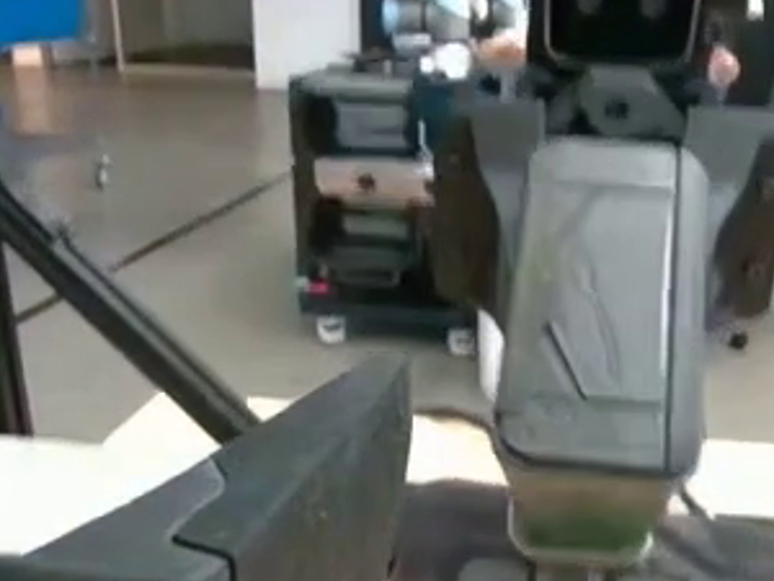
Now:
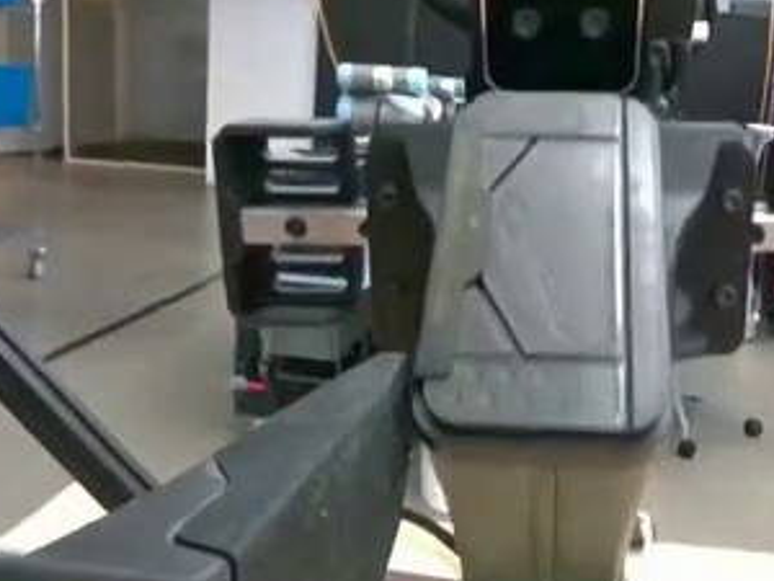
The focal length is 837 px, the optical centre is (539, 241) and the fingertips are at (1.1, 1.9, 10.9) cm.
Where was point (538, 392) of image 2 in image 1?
[594, 429]
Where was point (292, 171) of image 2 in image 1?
[360, 125]
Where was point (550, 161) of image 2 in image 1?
[613, 214]
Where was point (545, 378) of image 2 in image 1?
[600, 417]
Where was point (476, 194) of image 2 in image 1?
[548, 247]
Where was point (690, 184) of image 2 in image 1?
[731, 179]
